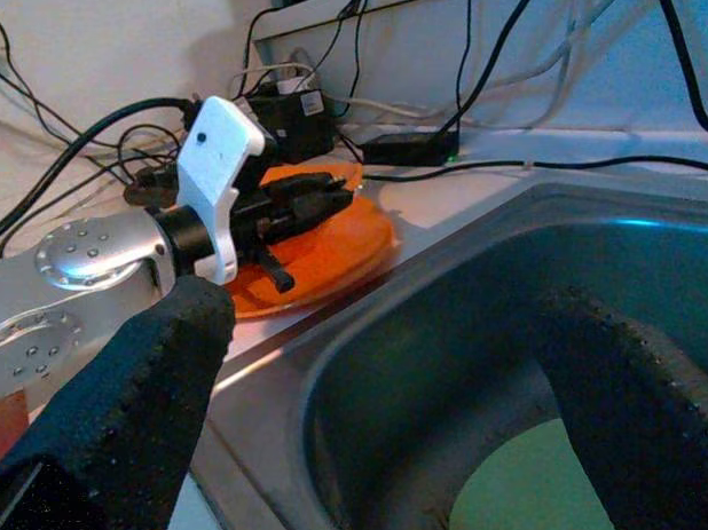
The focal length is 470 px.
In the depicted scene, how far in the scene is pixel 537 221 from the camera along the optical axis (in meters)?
0.408

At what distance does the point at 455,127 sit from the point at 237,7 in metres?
0.520

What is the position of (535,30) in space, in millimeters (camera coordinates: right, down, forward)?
(179, -232, 449)

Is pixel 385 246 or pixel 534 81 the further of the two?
pixel 534 81

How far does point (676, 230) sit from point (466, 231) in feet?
0.528

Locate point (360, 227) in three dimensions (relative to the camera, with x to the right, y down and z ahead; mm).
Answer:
(5, -36, 438)

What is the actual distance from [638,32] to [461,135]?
0.751 feet

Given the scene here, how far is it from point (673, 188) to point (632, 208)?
0.049 meters

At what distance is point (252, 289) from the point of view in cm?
36.6

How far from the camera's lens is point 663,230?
363mm

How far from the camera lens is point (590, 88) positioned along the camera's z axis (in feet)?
1.470

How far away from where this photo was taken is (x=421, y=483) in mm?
362

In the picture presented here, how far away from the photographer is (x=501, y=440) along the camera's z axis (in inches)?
15.63

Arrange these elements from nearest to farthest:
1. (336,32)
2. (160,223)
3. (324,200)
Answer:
(160,223), (324,200), (336,32)

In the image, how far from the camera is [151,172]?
0.707 m

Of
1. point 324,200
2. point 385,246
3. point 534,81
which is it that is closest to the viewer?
point 324,200

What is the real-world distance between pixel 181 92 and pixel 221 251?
672 millimetres

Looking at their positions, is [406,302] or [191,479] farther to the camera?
[406,302]

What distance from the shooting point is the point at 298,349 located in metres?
0.309

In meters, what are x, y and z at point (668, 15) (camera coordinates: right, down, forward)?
(0.226, -0.180, 0.328)

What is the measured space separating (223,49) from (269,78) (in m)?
0.116

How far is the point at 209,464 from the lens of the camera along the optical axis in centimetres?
23.8

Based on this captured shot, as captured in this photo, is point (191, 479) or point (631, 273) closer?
point (191, 479)
